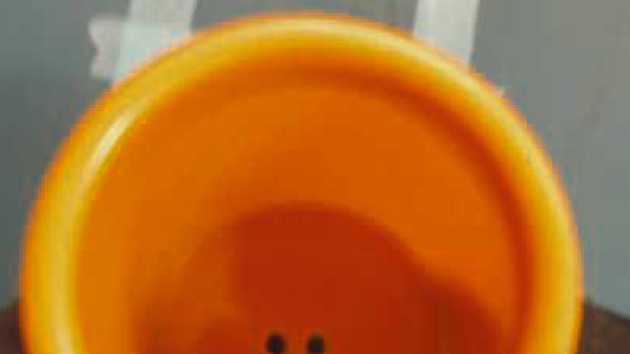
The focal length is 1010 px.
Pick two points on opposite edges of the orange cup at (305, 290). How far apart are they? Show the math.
Real span ≈ 5.7 cm
Endpoints: (21, 290), (580, 290)
Span in the image = 580 − 21 = 559 px
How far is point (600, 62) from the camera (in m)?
0.194
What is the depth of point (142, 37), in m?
0.190
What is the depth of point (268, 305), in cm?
15.4
